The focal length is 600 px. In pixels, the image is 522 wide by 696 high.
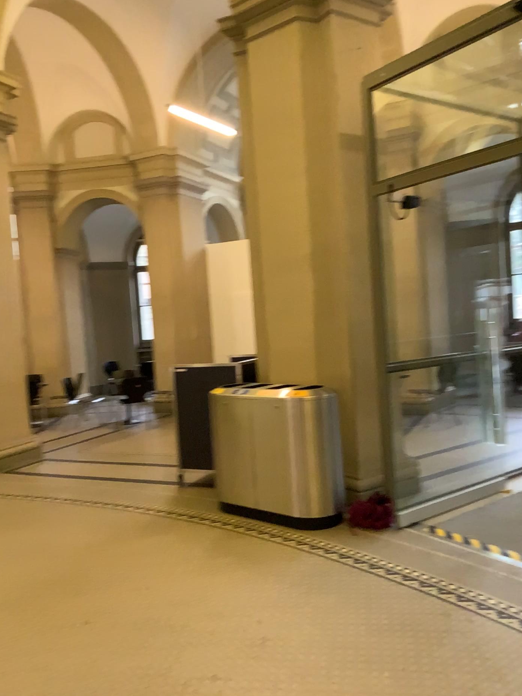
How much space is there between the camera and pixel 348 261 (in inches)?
190

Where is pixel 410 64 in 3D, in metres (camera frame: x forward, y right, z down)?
(4.04, 1.01, -1.92)

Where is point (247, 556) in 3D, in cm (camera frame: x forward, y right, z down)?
(394, -9, 137)

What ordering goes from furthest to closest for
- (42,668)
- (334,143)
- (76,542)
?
1. (334,143)
2. (76,542)
3. (42,668)

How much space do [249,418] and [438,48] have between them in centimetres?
289

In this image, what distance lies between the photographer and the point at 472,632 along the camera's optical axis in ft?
9.37

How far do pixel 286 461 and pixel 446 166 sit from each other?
2318mm

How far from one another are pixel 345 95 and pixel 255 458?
2979 mm

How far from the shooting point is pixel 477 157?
3740 millimetres

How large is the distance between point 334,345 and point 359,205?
45.3 inches

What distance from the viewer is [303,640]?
2.88 meters

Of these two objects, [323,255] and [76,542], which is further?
[323,255]

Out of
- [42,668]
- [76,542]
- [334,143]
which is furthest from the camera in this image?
[334,143]

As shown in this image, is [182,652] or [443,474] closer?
[182,652]

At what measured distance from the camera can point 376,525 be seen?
165 inches

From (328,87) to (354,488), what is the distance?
3254 millimetres

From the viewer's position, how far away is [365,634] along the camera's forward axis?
114 inches

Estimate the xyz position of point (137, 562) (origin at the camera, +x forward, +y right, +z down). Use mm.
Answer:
(3977, -814, 1415)

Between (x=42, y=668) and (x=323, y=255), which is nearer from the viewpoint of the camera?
(x=42, y=668)

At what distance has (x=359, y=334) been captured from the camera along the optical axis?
4.76m

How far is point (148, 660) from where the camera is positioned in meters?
2.82

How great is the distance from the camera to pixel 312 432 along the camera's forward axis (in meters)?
4.37

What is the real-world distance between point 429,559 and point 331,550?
628 mm
